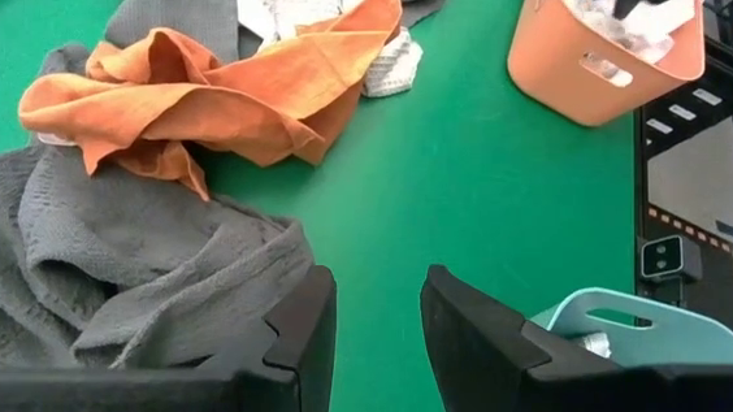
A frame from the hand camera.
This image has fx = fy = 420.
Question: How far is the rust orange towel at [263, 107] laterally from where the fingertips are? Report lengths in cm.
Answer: 6.2 centimeters left

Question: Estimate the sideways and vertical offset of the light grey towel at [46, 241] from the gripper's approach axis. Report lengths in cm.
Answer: 17.5 centimeters left, then 3.9 centimeters down

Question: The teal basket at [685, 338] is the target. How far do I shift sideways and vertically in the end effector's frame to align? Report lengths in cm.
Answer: 25.6 centimeters right, then 14.3 centimeters down

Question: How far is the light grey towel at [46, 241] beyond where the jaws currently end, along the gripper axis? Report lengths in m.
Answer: 0.118 meters

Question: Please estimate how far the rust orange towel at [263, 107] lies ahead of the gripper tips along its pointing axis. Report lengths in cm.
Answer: 20.2 centimeters

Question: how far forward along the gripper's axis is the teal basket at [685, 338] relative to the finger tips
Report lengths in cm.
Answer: 17.2 centimeters

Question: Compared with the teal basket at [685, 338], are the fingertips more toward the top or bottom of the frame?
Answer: top

